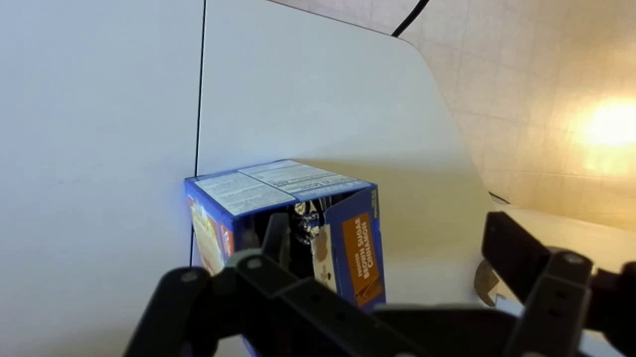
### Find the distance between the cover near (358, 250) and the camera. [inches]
9.3 in or so.

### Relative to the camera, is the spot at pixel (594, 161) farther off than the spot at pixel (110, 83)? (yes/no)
Yes.

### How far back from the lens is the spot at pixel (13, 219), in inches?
Depth: 9.6 in.

